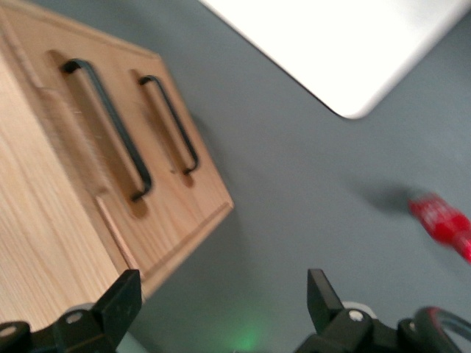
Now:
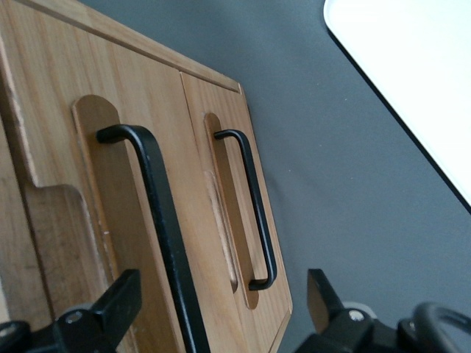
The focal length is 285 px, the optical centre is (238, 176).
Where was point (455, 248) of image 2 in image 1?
[318, 126]
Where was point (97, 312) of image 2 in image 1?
on the gripper
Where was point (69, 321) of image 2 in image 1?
on the gripper
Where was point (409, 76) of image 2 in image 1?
[262, 21]
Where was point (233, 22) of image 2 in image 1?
[141, 9]
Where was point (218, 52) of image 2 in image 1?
[136, 34]
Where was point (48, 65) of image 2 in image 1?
[28, 35]
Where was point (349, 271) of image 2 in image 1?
[262, 165]
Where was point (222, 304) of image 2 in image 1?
[162, 174]
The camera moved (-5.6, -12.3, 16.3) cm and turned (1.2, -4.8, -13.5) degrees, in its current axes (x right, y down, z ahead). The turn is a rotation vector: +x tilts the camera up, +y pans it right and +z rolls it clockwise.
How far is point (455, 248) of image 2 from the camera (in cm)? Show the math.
In image 1: (318, 126)
Lens distortion: small
Without the rotation = (318, 126) rotated by (-1.2, 4.8, 13.5) degrees = (353, 154)
Disparity in x = 353 - 455 = -102 px
Pixels from centre = 353 - 238 = 115 px
Depth = (focal length · move right - pixels from centre · move ahead) / disparity = (285 · (-5.6) - 115 · 16.3) / (-102) = (-1596 - 1874.5) / (-102) = -3470.5 / (-102) = 34.0 cm
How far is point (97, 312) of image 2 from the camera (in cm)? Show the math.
In image 1: it moves with the camera, so can't triangulate
Depth by eye ≈ 10.6 cm
